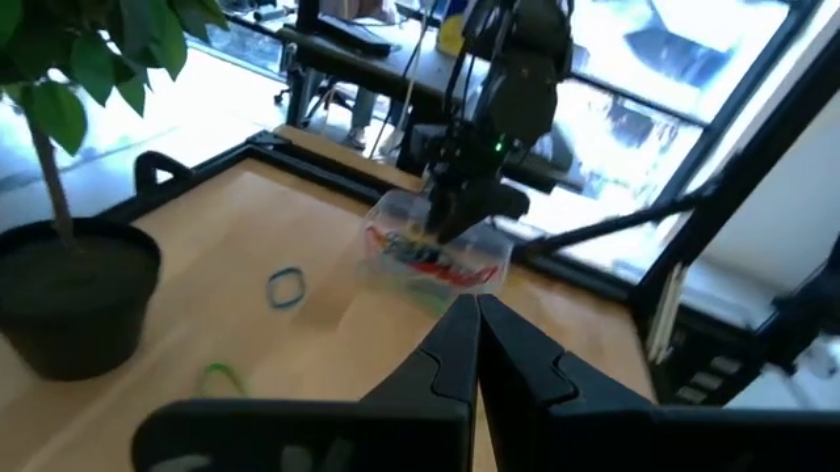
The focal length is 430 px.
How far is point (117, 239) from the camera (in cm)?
38.2
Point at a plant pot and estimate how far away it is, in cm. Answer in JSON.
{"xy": [76, 290], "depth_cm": 32.7}
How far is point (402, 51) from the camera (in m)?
1.104
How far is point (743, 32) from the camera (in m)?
2.780
